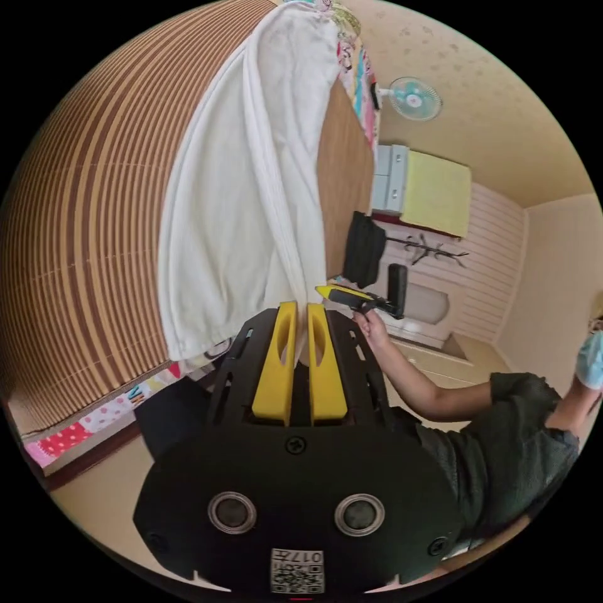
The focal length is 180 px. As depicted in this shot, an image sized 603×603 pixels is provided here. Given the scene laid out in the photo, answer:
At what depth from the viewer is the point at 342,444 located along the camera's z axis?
46 millimetres

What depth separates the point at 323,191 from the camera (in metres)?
0.50

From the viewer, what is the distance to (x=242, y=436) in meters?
0.05

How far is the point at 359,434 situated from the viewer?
4.9 cm

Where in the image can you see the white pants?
[232, 201]

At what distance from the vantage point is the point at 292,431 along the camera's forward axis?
5.1 centimetres

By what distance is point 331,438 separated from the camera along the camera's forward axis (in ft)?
0.16

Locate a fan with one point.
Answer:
(408, 99)

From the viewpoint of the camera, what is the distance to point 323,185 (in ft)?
1.58

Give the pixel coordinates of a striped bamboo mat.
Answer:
[81,220]

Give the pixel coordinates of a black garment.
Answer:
[364,248]
